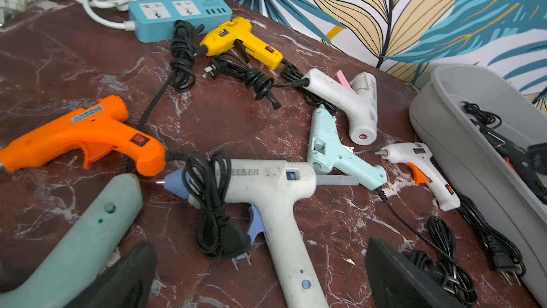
The white glue gun at (413, 154), relative to the gripper: left side or right side?

right

The pale green glue gun at (330, 154), left or right of the fingertips, and how much? Measure in millimeters. Roughly is fine.

96 to the right

how far do the fingers have to go forward to get to the orange glue gun at (92, 129)
Measure in millimeters. Roughly is fine.

123

So is the large grey plastic storage box at (480, 175) left of the fingers, or right of them?

right

how much do we shift the wrist sideways to center the fingers on the orange glue gun at (92, 129)
Measure in millimeters. Roughly is fine.

159 to the left

